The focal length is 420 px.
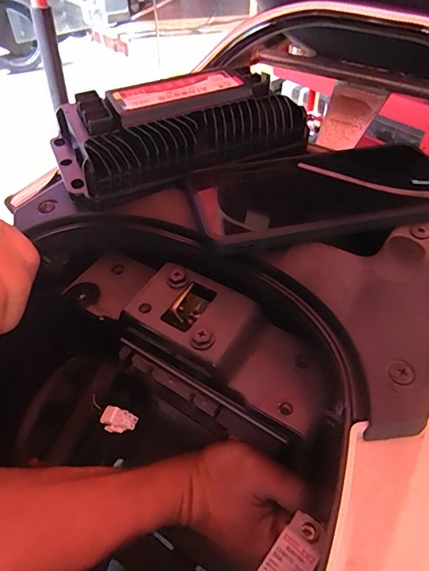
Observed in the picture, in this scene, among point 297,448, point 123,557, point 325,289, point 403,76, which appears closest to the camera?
point 325,289

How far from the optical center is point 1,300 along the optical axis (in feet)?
0.702

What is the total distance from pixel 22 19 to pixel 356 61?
2.348 meters

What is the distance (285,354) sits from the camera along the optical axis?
23.8 cm

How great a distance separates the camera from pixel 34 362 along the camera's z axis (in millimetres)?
400

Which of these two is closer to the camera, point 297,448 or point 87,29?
point 297,448

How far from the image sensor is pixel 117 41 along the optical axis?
231.1 centimetres

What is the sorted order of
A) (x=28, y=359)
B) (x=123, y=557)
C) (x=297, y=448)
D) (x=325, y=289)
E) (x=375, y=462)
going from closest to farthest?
(x=375, y=462) < (x=325, y=289) < (x=297, y=448) < (x=28, y=359) < (x=123, y=557)

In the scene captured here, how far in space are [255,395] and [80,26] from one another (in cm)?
284.9

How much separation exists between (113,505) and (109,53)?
2.618 metres

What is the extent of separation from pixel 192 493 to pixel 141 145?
8.90 inches

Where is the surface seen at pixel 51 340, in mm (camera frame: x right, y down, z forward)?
(-159, 54, 411)

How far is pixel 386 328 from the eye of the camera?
0.197 meters

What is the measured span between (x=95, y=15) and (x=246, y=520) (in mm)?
2812

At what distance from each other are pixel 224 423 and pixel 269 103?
8.81 inches

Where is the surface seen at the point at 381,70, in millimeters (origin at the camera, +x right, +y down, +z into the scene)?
(135, -174, 340)

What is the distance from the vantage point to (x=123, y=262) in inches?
11.50

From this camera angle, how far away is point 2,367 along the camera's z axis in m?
0.388

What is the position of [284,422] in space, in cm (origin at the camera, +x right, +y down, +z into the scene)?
(3.6, 7.0, 21.6)

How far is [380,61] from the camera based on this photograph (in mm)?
331

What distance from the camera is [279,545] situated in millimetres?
178

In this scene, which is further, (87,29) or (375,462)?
(87,29)

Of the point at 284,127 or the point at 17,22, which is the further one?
the point at 17,22
